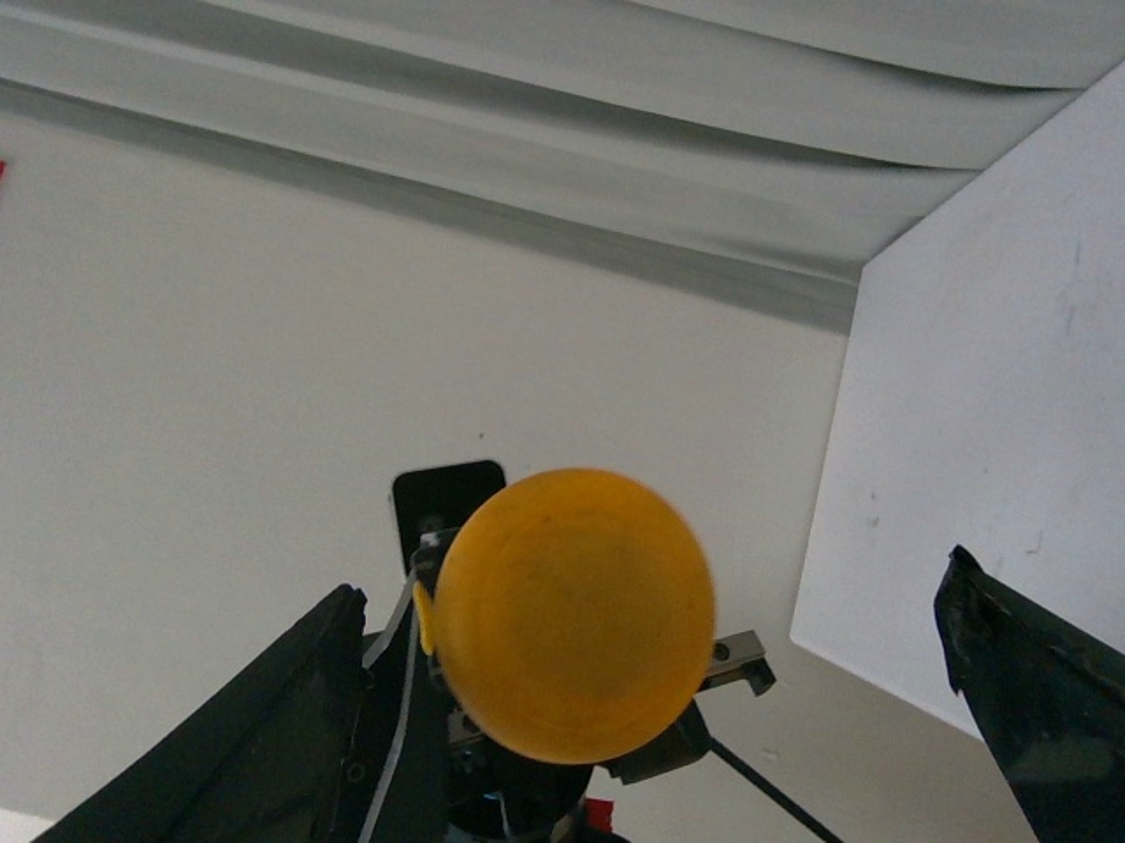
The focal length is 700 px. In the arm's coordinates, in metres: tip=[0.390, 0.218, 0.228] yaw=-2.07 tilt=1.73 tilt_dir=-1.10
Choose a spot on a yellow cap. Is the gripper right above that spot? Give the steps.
Yellow cap: at (573, 617)
Spot straight below the gripper: right of the picture
Gap right in the picture ≈ -0.004 m
Gap up in the picture ≈ -0.014 m
Picture right, in the arm's axes = (cos(yaw), sin(yaw)) = (cos(-2.07), sin(-2.07)) = (-0.479, -0.878)
Picture up, in the arm's axes = (-sin(yaw), cos(yaw)) = (0.878, -0.479)
Move = gap right * picture right + gap up * picture up = -0.004 * (-0.479, -0.878) + (-0.014) * (0.878, -0.479) = (-0.010, 0.010) m
New position = tip + move = (0.390, 0.218) + (-0.010, 0.010) = (0.380, 0.228) m
Length of the move = sqrt((-0.010)^2 + 0.010^2) = 0.014 m
Lined up (within 0.02 m)? 0.014 < 0.02, so yes
